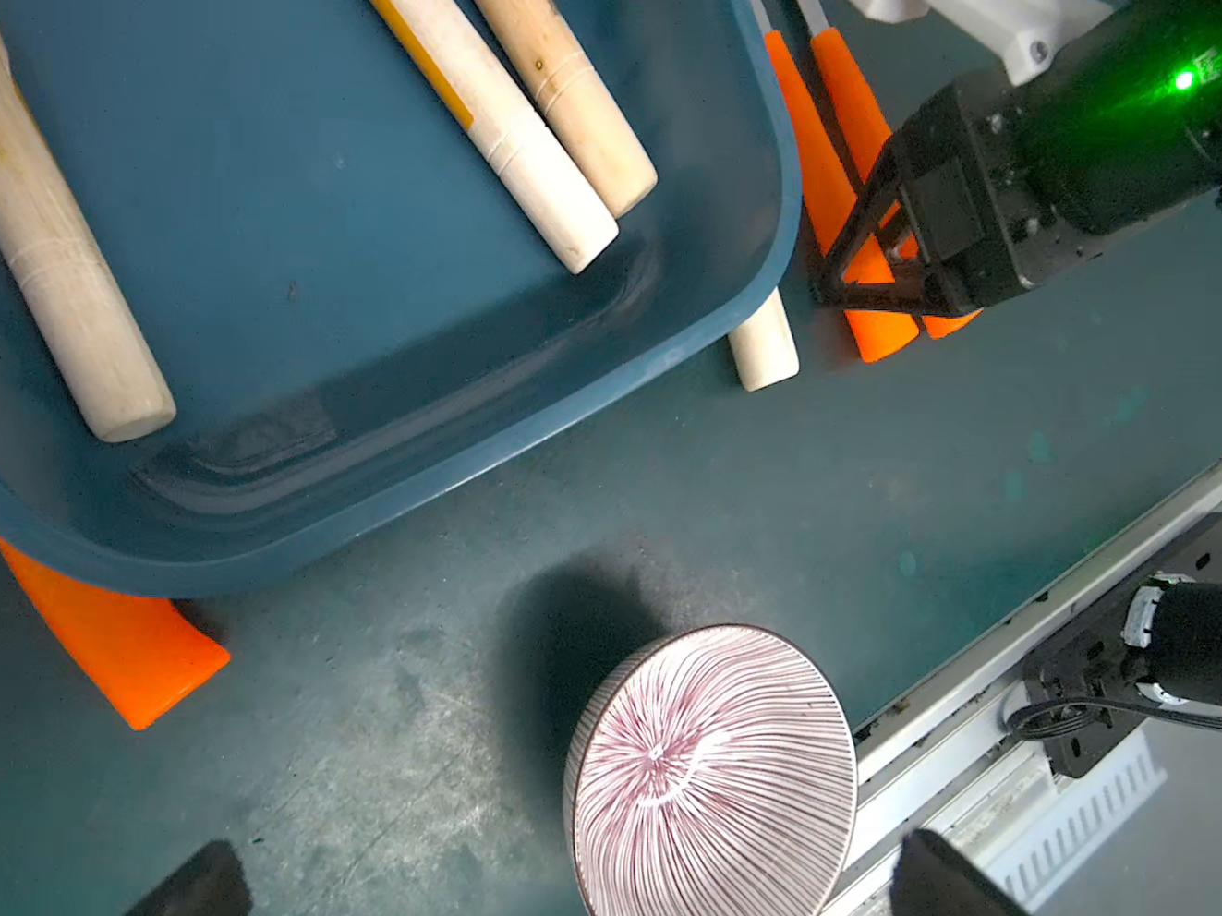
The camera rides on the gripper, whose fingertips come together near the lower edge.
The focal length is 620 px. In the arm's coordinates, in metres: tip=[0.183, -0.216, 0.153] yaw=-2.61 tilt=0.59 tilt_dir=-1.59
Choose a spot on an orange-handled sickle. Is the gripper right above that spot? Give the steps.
Orange-handled sickle: at (884, 332)
Where the gripper would land: (418, 697)
Gap right in the image ≈ 0.210 m
Gap up in the image ≈ 0.146 m
Image right, in the arm's axes = (cos(yaw), sin(yaw)) = (cos(-2.61), sin(-2.61)) = (-0.862, -0.507)
Image up, in the arm's axes = (-sin(yaw), cos(yaw)) = (0.507, -0.862)
Move = gap right · image right + gap up · image up = 0.210 · (-0.862, -0.507) + 0.146 · (0.507, -0.862) = (-0.107, -0.232) m
New position = tip + move = (0.183, -0.216) + (-0.107, -0.232) = (0.076, -0.448) m
Length of the move = √((-0.107)² + (-0.232)²) = 0.255 m
Lined up (within 0.02 m)? 0.255 ≥ 0.02, so no
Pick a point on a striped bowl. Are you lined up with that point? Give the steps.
Striped bowl: at (712, 759)
Where the gripper would land: (418, 697)
Gap right in the image ≈ 0.117 m
Gap up in the image ≈ -0.029 m
Image right, in the arm's axes = (cos(yaw), sin(yaw)) = (cos(-2.61), sin(-2.61)) = (-0.862, -0.507)
Image up, in the arm's axes = (-sin(yaw), cos(yaw)) = (0.507, -0.862)
Move = gap right · image right + gap up · image up = 0.117 · (-0.862, -0.507) + (-0.029) · (0.507, -0.862) = (-0.116, -0.034) m
New position = tip + move = (0.183, -0.216) + (-0.116, -0.034) = (0.067, -0.250) m
Length of the move = √((-0.116)² + (-0.034)²) = 0.121 m
Lined up (within 0.02 m)? 0.121 ≥ 0.02, so no
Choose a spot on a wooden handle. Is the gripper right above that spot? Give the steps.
Wooden handle: at (114, 375)
Where the gripper would land: (418, 697)
Gap right in the image ≈ -0.092 m
Gap up in the image ≈ 0.098 m
Image right, in the arm's axes = (cos(yaw), sin(yaw)) = (cos(-2.61), sin(-2.61)) = (-0.862, -0.507)
Image up, in the arm's axes = (-sin(yaw), cos(yaw)) = (0.507, -0.862)
Move = gap right · image right + gap up · image up = -0.092 · (-0.862, -0.507) + 0.098 · (0.507, -0.862) = (0.129, -0.038) m
New position = tip + move = (0.183, -0.216) + (0.129, -0.038) = (0.312, -0.254) m
Length of the move = √(0.129² + (-0.038)²) = 0.134 m
Lined up (within 0.02 m)? 0.134 ≥ 0.02, so no
